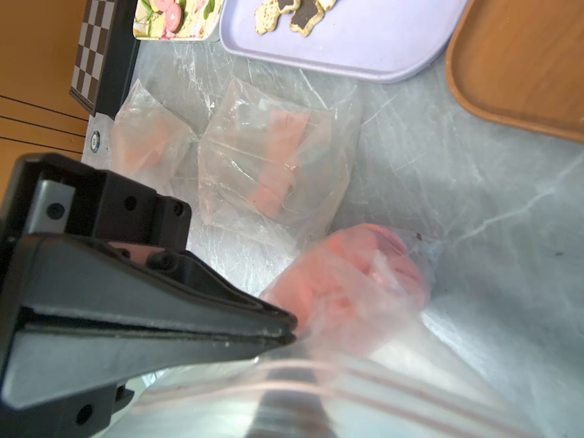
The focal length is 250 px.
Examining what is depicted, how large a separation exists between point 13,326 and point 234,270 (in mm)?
177

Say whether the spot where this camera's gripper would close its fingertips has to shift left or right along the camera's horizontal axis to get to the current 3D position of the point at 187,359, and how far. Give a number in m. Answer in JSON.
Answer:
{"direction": "left", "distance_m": 0.032}

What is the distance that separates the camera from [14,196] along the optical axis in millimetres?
85

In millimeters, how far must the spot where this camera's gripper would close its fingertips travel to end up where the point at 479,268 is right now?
114

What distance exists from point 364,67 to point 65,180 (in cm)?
18.4

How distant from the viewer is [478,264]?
5.42 inches

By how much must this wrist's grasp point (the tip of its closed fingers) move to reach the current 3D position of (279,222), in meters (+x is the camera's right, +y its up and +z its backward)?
(-0.011, 0.046, -0.120)

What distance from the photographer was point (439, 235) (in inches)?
5.84

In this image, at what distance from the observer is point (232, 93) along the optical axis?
25.5 cm

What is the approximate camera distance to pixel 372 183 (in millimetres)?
172

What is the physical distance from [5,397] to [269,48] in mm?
256

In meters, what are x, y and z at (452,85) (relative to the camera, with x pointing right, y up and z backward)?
(0.088, 0.069, -0.134)

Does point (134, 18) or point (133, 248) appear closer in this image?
point (133, 248)

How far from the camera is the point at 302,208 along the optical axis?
0.663 ft

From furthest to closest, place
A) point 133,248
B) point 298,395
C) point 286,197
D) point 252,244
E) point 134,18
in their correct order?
1. point 134,18
2. point 252,244
3. point 286,197
4. point 133,248
5. point 298,395

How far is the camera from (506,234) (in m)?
0.131

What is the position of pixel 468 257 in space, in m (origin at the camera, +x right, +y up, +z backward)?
(0.100, -0.020, -0.140)

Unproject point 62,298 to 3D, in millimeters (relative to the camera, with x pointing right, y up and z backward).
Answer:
(-69, -22, -74)

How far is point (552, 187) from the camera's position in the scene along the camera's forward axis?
0.400ft

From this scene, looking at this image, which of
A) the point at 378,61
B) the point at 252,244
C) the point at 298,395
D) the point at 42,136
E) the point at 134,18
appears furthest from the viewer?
the point at 42,136

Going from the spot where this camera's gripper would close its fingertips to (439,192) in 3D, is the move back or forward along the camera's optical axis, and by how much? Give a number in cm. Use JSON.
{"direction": "forward", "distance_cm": 5.3}

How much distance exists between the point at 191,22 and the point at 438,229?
34.6 cm

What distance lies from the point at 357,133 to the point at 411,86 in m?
0.043

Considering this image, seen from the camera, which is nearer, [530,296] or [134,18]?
[530,296]

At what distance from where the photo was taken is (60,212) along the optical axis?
0.097 metres

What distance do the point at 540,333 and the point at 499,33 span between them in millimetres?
148

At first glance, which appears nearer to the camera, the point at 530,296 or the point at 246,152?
the point at 530,296
